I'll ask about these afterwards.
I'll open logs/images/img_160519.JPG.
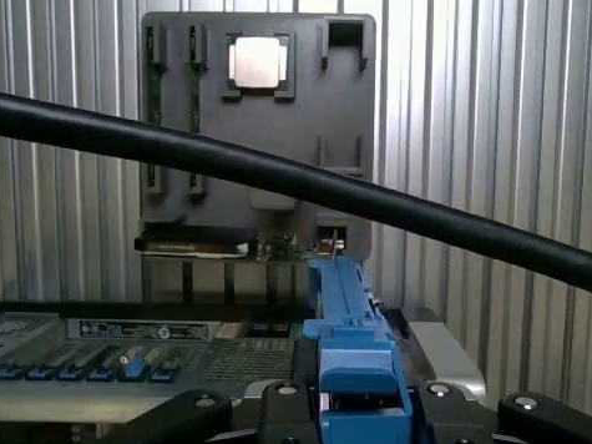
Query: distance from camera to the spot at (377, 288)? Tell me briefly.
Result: Close to 455 millimetres.
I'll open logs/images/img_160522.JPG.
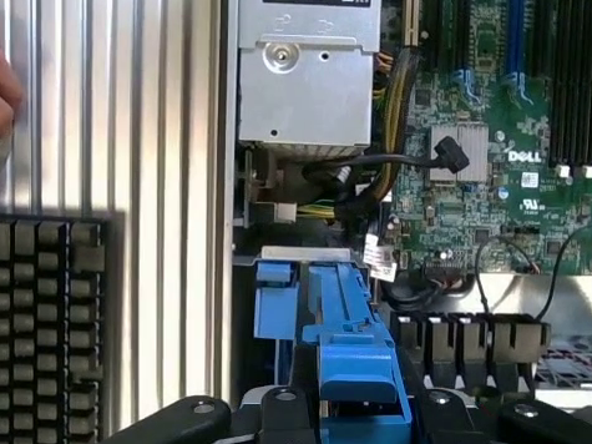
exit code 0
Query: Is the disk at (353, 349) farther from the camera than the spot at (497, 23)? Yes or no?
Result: no
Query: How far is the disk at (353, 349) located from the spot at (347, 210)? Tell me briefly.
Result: Somewhere around 198 millimetres.
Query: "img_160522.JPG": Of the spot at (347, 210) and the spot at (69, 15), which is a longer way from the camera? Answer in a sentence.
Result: My answer is the spot at (69, 15).
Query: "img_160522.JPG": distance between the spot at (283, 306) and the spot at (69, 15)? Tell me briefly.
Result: 312 millimetres
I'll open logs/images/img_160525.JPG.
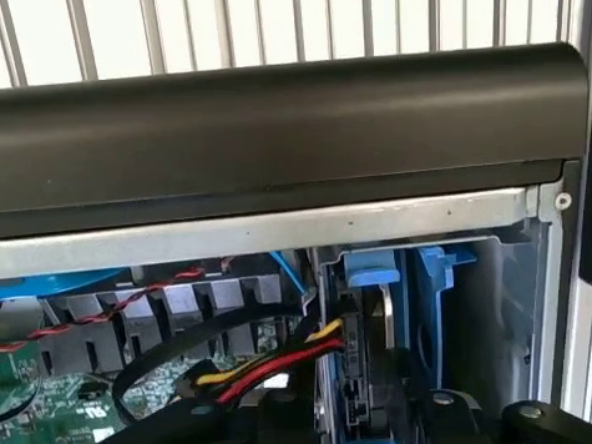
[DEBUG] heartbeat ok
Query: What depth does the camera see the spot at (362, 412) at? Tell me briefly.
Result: 176 millimetres, roughly.
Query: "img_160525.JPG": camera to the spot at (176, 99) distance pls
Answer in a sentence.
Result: The depth is 128 millimetres.
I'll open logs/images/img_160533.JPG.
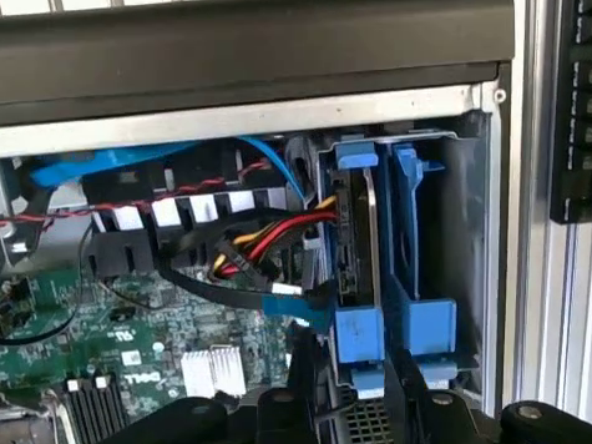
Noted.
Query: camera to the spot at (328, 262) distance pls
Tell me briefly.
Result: Looks like 233 millimetres.
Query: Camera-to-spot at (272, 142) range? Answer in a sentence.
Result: The spot at (272, 142) sits about 242 millimetres away.
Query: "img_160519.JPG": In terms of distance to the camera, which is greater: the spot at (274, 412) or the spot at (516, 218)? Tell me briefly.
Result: Looks like the spot at (516, 218).
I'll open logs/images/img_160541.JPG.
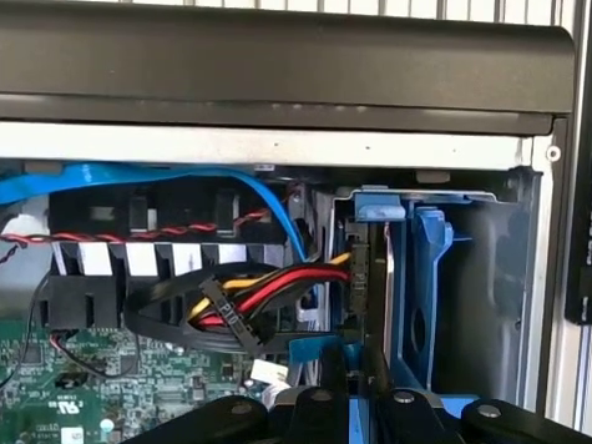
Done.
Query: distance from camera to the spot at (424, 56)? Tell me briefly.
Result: 151 millimetres or so.
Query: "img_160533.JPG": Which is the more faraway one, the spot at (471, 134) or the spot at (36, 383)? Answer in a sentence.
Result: The spot at (36, 383) is further.
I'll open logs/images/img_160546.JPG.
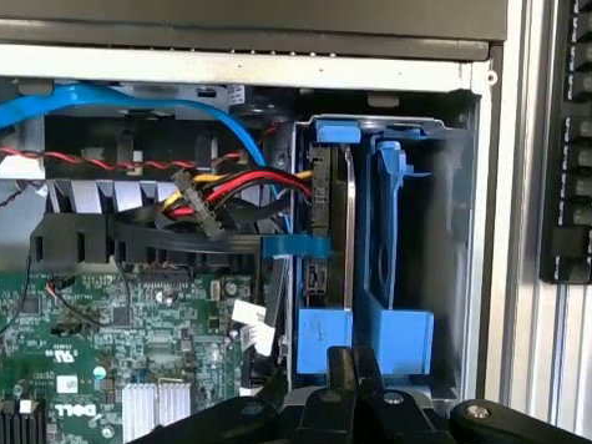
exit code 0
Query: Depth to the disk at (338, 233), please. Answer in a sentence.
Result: It's about 197 millimetres away.
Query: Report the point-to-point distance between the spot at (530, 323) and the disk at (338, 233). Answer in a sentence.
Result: My estimate is 246 millimetres.
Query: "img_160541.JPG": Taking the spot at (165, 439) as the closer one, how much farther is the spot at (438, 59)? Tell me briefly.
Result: Just about 61 millimetres.
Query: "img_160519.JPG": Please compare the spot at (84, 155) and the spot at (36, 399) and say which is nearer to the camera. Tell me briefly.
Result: The spot at (36, 399), it seems.
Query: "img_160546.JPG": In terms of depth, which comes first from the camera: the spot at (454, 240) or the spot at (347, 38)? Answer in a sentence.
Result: That would be the spot at (347, 38).
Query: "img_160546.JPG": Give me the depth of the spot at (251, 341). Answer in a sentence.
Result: That's 275 millimetres.
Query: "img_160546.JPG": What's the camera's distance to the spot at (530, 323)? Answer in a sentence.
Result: It's roughly 367 millimetres from the lens.
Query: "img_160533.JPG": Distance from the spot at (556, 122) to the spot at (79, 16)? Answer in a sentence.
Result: I'd say 320 millimetres.
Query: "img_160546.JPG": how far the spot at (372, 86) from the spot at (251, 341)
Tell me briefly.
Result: Around 162 millimetres, point to point.
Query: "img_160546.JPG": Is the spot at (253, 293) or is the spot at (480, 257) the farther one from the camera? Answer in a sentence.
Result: The spot at (253, 293) is the more distant one.
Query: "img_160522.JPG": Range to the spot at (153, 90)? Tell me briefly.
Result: Around 402 millimetres.
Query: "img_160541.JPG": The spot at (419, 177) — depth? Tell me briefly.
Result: Around 161 millimetres.
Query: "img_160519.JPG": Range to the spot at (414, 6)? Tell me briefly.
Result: Around 432 millimetres.
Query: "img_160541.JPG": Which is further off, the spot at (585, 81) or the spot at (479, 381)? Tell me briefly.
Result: Looks like the spot at (585, 81).
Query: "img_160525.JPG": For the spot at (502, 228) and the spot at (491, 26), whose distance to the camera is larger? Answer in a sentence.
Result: My answer is the spot at (491, 26).
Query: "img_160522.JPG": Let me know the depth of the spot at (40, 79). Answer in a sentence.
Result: The spot at (40, 79) sits about 404 millimetres away.
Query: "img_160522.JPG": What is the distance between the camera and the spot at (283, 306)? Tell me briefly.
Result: Maybe 249 millimetres.
